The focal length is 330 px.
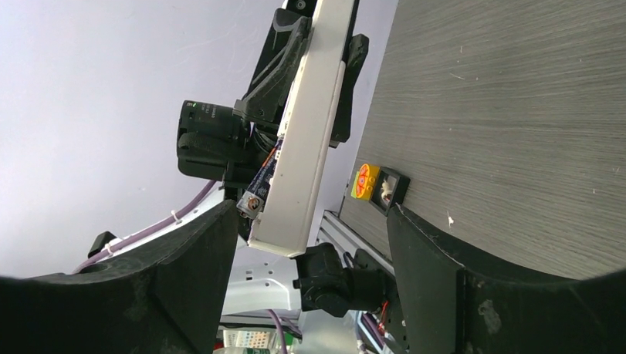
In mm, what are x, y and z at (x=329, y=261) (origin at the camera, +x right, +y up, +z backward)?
(23, -120, -478)

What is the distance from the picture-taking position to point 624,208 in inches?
9.99

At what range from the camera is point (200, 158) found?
32.5 centimetres

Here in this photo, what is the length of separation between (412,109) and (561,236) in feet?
1.039

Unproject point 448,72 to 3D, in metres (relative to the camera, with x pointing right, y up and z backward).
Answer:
(0.202, 0.156, -0.488)

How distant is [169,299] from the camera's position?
0.269ft

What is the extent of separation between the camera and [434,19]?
54.6cm

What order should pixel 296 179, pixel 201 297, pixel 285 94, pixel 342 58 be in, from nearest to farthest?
pixel 201 297
pixel 296 179
pixel 342 58
pixel 285 94

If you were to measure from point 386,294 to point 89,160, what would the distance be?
603mm

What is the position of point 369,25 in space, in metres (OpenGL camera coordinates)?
(0.128, 0.346, -0.752)

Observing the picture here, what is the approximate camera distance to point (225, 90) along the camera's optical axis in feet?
2.287

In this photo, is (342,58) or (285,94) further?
(285,94)

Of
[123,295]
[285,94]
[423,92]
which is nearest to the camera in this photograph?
[123,295]

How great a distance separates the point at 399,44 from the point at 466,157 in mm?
322

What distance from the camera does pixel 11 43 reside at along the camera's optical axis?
58.7 centimetres

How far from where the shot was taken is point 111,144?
0.657m

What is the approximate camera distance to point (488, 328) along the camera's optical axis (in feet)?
0.205

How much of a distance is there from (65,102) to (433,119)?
65.8 centimetres

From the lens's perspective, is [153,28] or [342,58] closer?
[342,58]

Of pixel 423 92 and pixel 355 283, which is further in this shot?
pixel 423 92

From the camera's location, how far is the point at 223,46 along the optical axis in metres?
0.679

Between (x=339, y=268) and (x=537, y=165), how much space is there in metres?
0.278
